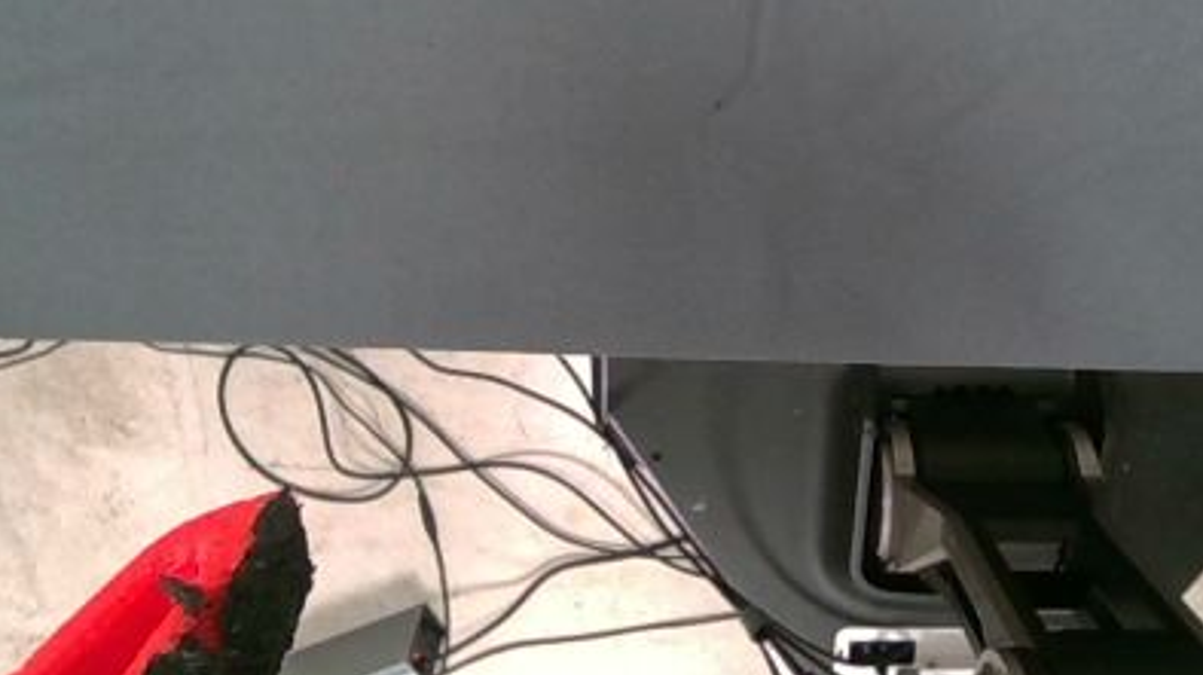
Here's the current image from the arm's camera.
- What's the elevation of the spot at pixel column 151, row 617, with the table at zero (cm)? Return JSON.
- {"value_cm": 19.4}
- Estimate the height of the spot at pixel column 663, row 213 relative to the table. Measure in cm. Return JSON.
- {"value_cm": 0.0}
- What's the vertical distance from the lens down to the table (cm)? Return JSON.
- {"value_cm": 26.0}
